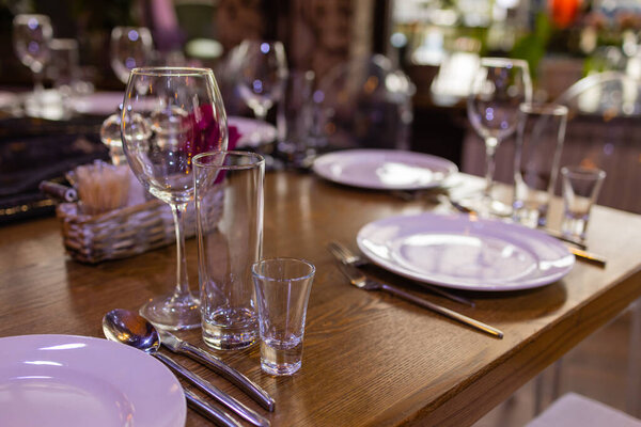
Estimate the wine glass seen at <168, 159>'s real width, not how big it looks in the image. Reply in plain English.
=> Something like 8.7 centimeters.
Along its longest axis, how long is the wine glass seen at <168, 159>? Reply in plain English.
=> My estimate is 22.9 centimeters.
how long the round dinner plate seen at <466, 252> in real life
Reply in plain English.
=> I'd guess 23.5 centimeters.
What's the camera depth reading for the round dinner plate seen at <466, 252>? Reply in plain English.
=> 101.5 centimeters or so.
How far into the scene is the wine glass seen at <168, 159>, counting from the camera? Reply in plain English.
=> Estimated at 81.5 centimeters.
